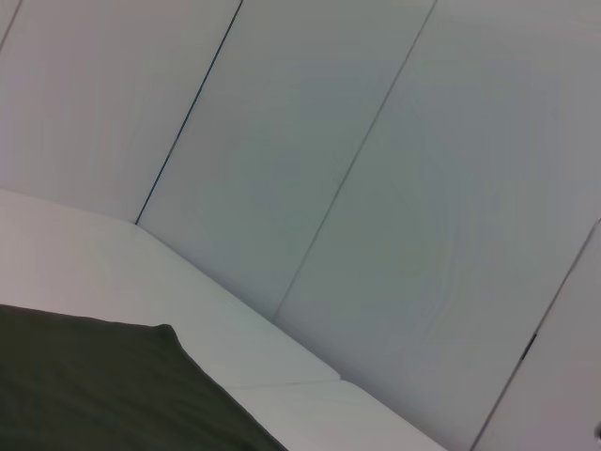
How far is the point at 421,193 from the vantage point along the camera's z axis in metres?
0.958

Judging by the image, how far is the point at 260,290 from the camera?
107.7cm

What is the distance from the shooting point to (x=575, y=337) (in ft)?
2.670

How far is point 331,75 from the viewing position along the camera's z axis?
1074mm

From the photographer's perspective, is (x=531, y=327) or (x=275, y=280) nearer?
(x=531, y=327)

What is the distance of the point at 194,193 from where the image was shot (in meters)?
1.184

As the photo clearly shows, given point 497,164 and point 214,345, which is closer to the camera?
point 214,345

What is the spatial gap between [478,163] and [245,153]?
45.2cm

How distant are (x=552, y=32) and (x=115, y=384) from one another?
0.809 m

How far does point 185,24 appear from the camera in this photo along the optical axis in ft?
3.670

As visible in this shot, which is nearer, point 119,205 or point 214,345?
point 214,345

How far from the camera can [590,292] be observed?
32.09 inches

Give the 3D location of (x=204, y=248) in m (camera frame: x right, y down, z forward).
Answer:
(-0.182, 0.039, 1.154)

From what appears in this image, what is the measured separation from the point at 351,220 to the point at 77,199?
0.529 m

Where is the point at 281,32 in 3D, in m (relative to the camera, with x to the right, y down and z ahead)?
(-0.026, -0.391, 1.142)

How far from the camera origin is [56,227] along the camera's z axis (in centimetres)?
93.0

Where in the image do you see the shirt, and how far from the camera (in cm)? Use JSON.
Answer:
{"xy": [94, 395], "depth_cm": 49.8}

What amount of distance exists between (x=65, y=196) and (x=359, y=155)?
0.555 m
